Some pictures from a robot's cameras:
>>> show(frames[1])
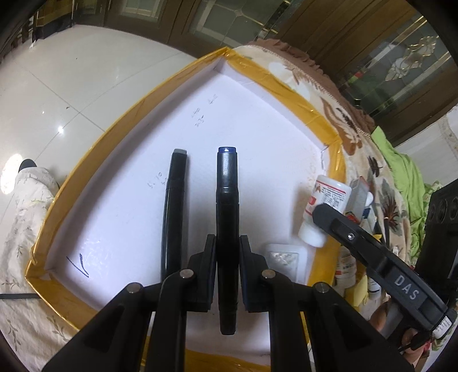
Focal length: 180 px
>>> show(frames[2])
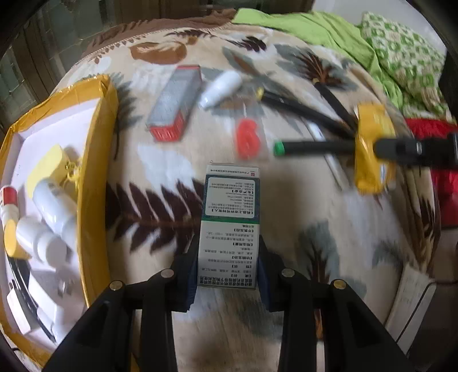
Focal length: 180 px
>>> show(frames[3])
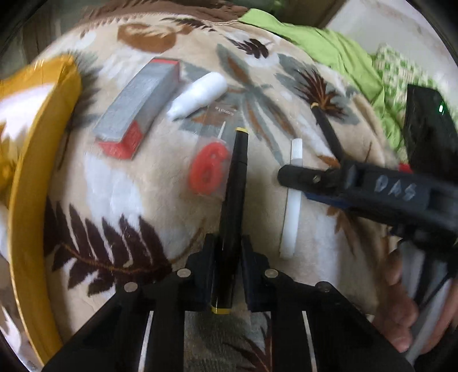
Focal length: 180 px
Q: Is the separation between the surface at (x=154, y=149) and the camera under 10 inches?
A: Yes.
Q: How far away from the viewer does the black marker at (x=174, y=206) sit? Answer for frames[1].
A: Estimated at 4.8 inches.
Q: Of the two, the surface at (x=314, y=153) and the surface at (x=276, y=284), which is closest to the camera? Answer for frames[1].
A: The surface at (x=276, y=284) is nearer the lens.
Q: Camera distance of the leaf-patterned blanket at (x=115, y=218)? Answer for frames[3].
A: I'd say 3.9 inches.
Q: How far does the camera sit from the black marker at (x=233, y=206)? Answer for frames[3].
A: Looks like 4.9 inches.
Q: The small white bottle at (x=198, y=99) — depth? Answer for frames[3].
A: That's 5.2 inches.
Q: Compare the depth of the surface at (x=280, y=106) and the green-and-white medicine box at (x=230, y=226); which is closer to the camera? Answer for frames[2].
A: The green-and-white medicine box at (x=230, y=226) is the nearer one.
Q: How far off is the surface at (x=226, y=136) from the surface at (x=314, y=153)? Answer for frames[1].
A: 5.9 inches
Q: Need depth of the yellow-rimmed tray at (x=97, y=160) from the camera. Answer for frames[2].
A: Its depth is about 4.5 inches.
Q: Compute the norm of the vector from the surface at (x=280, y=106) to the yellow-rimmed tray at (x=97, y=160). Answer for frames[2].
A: 7.7 inches
